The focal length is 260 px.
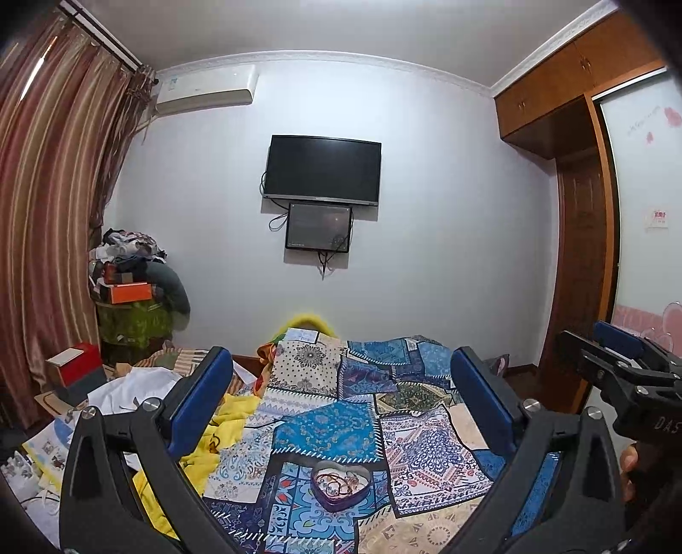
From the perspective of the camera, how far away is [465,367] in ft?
0.34

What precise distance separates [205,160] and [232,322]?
1.18 metres

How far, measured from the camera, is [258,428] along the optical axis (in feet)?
1.74

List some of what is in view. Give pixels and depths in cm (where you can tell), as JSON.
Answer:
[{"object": "wooden wardrobe", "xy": [579, 264]}, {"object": "purple heart-shaped box", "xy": [339, 486], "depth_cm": 31.9}, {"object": "black TV", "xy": [322, 170], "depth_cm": 156.9}, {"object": "patchwork bedspread", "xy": [418, 439], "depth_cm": 44.3}]

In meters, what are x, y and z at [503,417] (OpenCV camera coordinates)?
(0.057, 0.051, 0.070)

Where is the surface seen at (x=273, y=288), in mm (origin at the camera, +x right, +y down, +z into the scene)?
(-453, 88, 1694)

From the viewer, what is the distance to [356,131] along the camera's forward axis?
1.63 metres

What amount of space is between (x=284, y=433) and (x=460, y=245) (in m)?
1.72

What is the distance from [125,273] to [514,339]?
9.689ft

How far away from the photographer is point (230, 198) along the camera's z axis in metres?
1.61

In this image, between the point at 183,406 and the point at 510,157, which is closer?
the point at 183,406

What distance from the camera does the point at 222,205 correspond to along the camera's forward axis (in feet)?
5.29

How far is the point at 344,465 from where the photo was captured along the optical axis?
399 millimetres

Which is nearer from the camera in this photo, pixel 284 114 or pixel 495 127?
pixel 284 114

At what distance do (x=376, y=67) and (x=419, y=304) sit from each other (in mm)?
1891

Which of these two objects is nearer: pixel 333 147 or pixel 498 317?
pixel 333 147

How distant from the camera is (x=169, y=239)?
5.226 ft

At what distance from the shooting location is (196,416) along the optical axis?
80 mm
